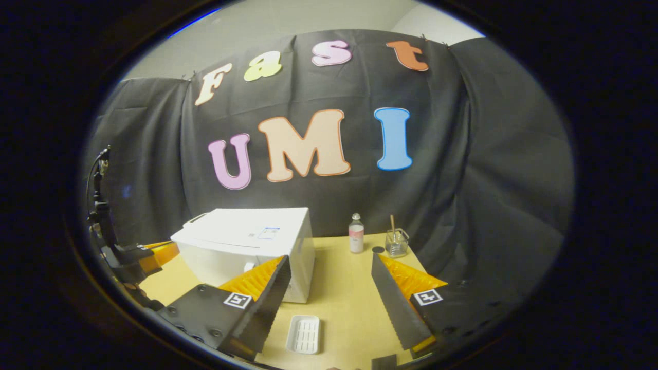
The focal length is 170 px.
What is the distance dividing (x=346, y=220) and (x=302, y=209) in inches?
10.50

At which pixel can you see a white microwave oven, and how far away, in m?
(247, 246), 0.339 m

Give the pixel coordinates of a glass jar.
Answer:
(396, 244)

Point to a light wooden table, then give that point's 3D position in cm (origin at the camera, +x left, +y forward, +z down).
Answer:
[339, 293], at (-3.3, 42.8, 37.0)

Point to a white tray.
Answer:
(304, 333)

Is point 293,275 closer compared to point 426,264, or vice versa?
point 293,275

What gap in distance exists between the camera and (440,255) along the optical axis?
2.471 feet

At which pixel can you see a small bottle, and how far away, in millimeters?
[355,235], 621 millimeters

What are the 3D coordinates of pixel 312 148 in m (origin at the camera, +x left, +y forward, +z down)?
(0.065, 0.648, -0.191)

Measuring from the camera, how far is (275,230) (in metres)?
0.42

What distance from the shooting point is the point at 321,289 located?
1.474 ft

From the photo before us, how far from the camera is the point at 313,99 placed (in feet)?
1.93

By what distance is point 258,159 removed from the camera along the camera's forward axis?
2.241 ft

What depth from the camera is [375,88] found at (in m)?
0.55

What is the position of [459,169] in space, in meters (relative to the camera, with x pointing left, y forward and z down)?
(-0.639, 0.620, -0.115)

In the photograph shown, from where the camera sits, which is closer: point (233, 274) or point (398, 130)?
point (233, 274)

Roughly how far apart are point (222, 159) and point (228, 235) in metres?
0.51

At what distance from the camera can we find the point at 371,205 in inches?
28.42

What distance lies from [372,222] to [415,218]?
8.76 inches

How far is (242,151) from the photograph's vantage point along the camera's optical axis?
679 mm

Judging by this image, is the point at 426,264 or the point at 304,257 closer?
the point at 304,257

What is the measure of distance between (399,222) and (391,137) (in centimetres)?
44.3
